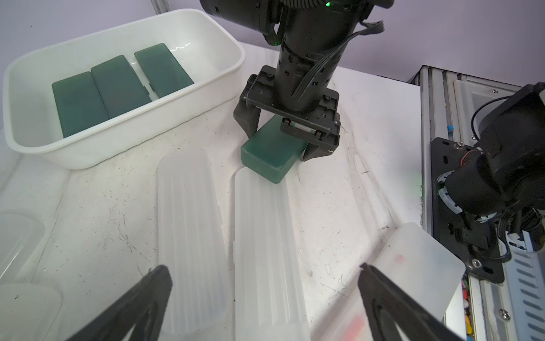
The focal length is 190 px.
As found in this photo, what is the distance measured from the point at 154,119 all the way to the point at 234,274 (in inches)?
9.71

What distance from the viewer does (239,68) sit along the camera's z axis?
33.2 cm

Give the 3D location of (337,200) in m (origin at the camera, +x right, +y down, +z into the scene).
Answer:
(0.101, 0.045, 0.280)

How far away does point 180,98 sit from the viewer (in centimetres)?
30.2

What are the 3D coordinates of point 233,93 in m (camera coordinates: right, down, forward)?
(-0.069, -0.136, 0.375)

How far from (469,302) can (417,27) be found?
1.523 feet

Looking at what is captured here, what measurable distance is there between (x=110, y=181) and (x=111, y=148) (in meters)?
0.05

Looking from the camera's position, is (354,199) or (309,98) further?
(354,199)

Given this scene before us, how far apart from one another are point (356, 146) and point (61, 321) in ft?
1.45

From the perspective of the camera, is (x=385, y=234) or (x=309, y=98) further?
(x=385, y=234)

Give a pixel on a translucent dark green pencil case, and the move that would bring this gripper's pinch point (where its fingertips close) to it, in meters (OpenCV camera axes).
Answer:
[265, 153], offset (-0.004, -0.069, 0.169)

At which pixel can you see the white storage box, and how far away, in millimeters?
[124,118], 263 millimeters

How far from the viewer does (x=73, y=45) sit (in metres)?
0.36

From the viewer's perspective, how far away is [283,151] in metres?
0.27

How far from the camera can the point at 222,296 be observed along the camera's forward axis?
21.9 cm

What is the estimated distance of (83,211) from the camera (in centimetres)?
27.0

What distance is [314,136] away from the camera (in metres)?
0.23

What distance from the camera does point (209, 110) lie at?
14.61 inches

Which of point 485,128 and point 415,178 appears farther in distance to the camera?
point 415,178
